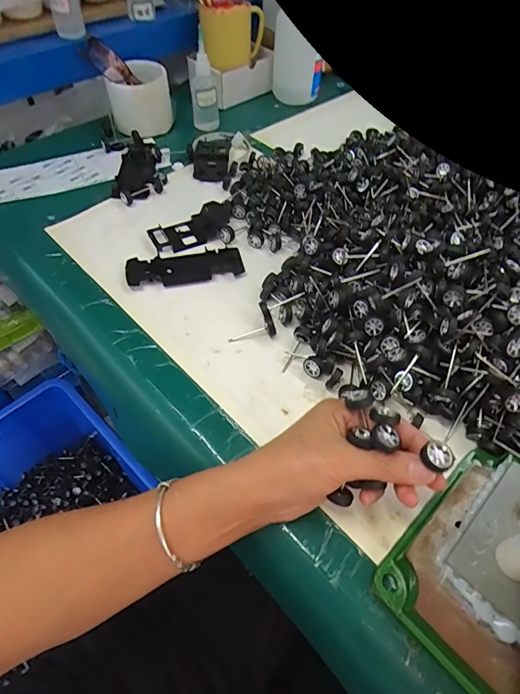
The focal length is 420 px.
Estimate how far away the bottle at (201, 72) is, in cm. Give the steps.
Edges: (199, 25), (210, 132)
True span ≈ 15.7 cm
Span in pixels = √((210 - 199)² + (132 - 25)²) = 108 px
Distance = focal length × true span / span in pixels = 420 × 15.7 / 108 = 61.1 cm
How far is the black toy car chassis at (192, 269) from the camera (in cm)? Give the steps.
Edges: (125, 276), (243, 263)
True span ≈ 13.1 cm
Span in pixels = √((243 - 125)² + (276 - 263)²) = 119 px
Distance = focal length × true span / span in pixels = 420 × 13.1 / 119 = 46.2 cm
